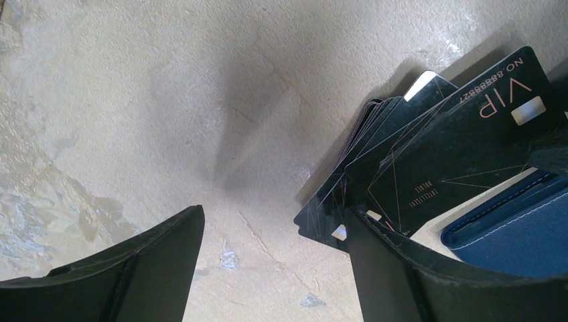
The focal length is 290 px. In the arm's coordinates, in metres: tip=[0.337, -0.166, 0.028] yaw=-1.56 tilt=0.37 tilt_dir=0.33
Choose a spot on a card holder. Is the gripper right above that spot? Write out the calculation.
Card holder: at (508, 238)
Spot straight below the gripper: (277, 192)
Offset right in the picture ~ 0.124 m
Offset up in the picture ~ -0.012 m
Picture right, in the arm's axes = (cos(yaw), sin(yaw)) = (cos(-1.56), sin(-1.56)) = (0.011, -1.000)
Picture up, in the arm's axes = (-sin(yaw), cos(yaw)) = (1.000, 0.011)
Move = offset right * picture right + offset up * picture up = 0.124 * (0.011, -1.000) + (-0.012) * (1.000, 0.011) = (-0.011, -0.124) m
Target = tip + move = (0.337, -0.166) + (-0.011, -0.124) = (0.326, -0.290) m
Length of the move = sqrt((-0.011)**2 + (-0.124)**2) = 0.124 m
Lined up (within 0.02 m)? 0.124 >= 0.02, so no
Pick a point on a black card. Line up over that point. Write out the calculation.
Black card: at (458, 151)
Spot straight below the gripper: (277, 192)
Offset right in the picture ~ 0.083 m
Offset up in the picture ~ 0.037 m
Picture right, in the arm's axes = (cos(yaw), sin(yaw)) = (cos(-1.56), sin(-1.56)) = (0.011, -1.000)
Picture up, in the arm's axes = (-sin(yaw), cos(yaw)) = (1.000, 0.011)
Move = offset right * picture right + offset up * picture up = 0.083 * (0.011, -1.000) + 0.037 * (1.000, 0.011) = (0.038, -0.083) m
Target = tip + move = (0.337, -0.166) + (0.038, -0.083) = (0.375, -0.249) m
Length of the move = sqrt(0.038**2 + (-0.083)**2) = 0.091 m
Lined up before the move (within 0.02 m)? 0.091 >= 0.02, so no
